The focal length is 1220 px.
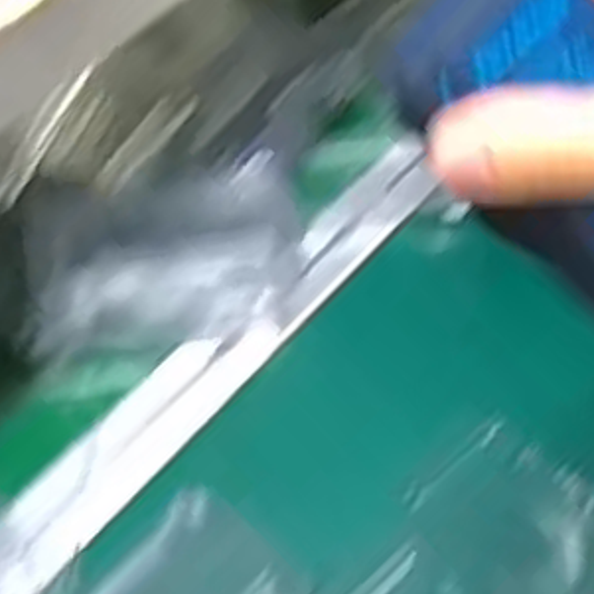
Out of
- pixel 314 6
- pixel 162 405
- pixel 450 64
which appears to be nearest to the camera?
pixel 450 64

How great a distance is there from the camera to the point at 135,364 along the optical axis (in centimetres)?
60.3

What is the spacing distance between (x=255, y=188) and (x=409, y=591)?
229mm

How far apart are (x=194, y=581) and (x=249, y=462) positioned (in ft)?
0.203

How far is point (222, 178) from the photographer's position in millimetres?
641

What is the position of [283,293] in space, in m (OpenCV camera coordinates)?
(-0.007, -0.002, 0.610)

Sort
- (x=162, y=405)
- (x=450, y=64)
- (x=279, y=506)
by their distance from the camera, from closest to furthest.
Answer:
1. (x=450, y=64)
2. (x=279, y=506)
3. (x=162, y=405)

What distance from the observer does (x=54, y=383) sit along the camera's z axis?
58.8 centimetres

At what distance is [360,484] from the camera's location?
53.8cm

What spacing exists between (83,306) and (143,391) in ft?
0.165

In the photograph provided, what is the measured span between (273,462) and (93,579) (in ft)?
0.306

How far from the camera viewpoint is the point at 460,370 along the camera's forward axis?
0.565 metres

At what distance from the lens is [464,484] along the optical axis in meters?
0.534

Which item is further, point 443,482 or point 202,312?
point 202,312

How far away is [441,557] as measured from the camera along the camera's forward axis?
1.682ft

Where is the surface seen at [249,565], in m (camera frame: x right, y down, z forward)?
(-0.020, 0.115, 0.517)

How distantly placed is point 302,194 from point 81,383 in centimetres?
14.6

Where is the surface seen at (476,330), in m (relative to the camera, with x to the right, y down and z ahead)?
(0.085, 0.016, 0.571)

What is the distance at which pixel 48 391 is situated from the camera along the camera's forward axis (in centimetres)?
58.6

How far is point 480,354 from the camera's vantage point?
566mm

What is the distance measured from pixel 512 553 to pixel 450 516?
0.103 ft

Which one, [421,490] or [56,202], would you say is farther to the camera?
[56,202]

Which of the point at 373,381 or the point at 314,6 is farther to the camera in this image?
the point at 314,6
